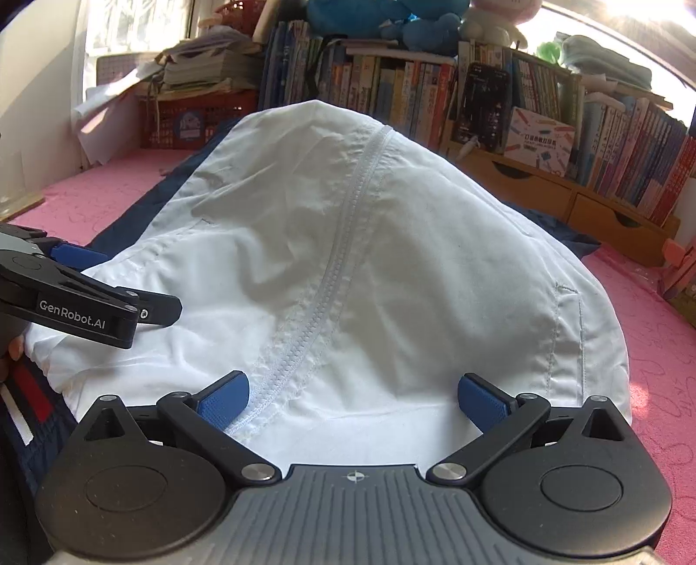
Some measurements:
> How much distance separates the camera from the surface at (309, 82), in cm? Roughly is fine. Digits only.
52
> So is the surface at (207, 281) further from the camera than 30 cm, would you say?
No
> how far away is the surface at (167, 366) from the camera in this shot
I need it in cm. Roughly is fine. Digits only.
14
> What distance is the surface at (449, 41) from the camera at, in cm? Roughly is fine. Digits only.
45
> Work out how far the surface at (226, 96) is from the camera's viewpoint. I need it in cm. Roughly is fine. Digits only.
53
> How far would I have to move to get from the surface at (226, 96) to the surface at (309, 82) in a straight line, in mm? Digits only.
175
